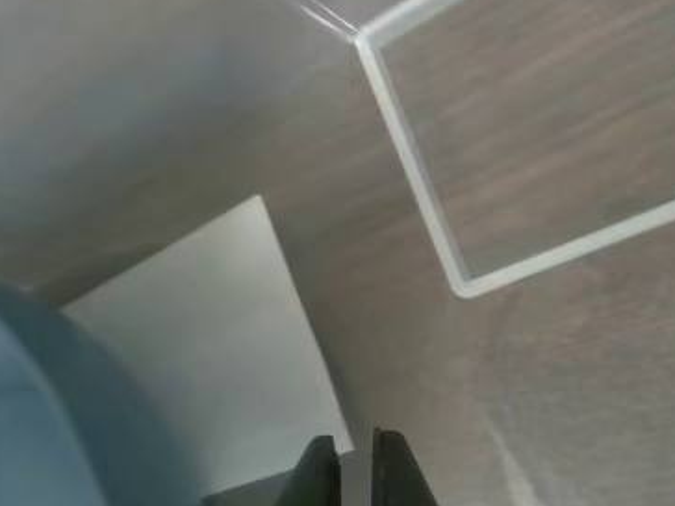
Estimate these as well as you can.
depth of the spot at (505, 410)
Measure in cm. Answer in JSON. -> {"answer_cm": 14.0}
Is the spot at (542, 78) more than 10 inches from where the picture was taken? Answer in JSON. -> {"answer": false}
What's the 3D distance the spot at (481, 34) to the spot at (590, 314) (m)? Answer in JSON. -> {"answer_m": 0.070}
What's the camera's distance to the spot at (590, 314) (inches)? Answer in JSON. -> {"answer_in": 5.2}
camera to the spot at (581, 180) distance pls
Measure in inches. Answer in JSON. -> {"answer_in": 5.2}
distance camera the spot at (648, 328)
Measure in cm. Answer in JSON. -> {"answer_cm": 12.7}
